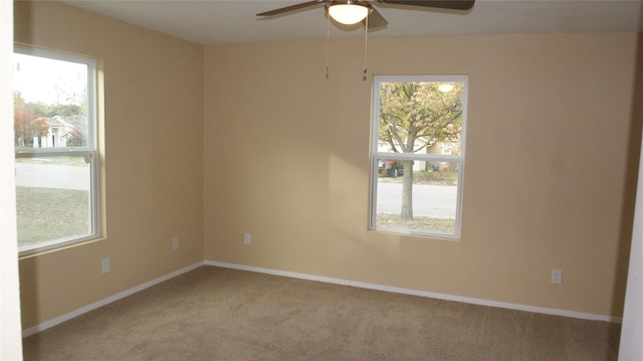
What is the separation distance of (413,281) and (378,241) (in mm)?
481

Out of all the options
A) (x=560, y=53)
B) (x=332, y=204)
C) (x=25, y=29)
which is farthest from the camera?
(x=332, y=204)

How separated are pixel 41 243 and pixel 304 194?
89.4 inches

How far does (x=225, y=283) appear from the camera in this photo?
4.46 metres

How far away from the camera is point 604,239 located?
3762 millimetres

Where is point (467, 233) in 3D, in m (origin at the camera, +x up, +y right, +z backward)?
(-0.47, 1.30, -4.11)

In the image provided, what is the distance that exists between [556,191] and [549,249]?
0.50 metres

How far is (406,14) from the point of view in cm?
337

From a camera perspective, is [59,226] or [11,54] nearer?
[11,54]

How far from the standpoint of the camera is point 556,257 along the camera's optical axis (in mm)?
3889

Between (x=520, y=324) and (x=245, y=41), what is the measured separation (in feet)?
11.6

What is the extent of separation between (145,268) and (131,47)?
6.46 ft

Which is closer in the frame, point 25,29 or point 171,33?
point 25,29

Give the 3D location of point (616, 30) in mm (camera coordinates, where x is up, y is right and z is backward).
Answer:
(1153, 2271, -3559)

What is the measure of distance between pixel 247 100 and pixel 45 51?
6.17 feet

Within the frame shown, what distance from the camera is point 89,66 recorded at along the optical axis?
3668 mm

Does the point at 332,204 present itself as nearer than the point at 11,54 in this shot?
No

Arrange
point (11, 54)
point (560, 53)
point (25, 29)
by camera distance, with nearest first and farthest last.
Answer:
point (11, 54) → point (25, 29) → point (560, 53)

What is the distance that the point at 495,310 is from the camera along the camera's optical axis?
395cm

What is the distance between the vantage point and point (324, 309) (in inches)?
152

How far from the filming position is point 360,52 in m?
4.29

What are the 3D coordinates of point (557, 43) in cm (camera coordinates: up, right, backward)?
(111, 192, -376)

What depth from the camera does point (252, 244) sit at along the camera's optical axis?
486cm
